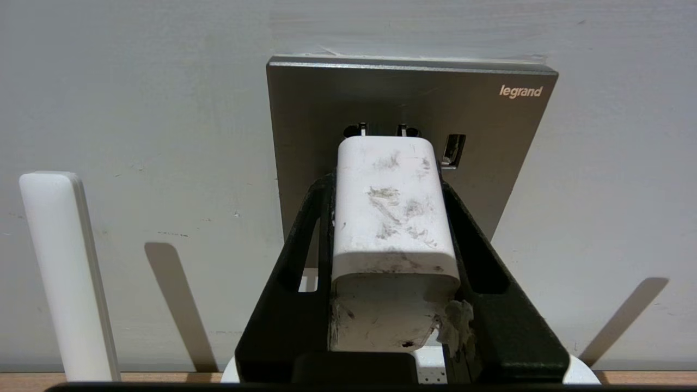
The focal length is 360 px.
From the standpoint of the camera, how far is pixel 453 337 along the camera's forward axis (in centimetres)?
9.0

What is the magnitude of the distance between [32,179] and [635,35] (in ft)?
0.600

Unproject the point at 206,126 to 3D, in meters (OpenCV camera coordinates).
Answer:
(-0.052, -0.027, 0.129)

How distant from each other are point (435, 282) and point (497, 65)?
0.236 ft

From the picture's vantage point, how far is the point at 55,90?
0.121 m

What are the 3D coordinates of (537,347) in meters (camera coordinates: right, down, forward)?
(0.038, 0.030, 0.071)

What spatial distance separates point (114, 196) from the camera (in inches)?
5.89

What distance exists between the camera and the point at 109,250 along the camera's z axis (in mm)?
170

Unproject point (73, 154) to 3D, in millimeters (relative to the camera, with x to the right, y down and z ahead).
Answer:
(-107, -18, 136)

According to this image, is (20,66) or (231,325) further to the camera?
(231,325)

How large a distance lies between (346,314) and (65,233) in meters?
0.083

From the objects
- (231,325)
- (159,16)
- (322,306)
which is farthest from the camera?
(231,325)

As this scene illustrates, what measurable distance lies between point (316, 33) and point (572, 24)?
79 millimetres

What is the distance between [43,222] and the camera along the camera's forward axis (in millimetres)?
98

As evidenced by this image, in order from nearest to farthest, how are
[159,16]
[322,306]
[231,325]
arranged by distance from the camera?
[322,306] → [159,16] → [231,325]

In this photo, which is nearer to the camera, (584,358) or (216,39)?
(216,39)

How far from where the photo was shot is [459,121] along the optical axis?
118 millimetres

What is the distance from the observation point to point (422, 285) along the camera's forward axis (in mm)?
91

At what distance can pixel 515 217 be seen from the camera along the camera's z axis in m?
0.158

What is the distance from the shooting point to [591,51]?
11.3 centimetres

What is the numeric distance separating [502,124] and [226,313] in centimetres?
17.5

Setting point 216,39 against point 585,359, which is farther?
point 585,359
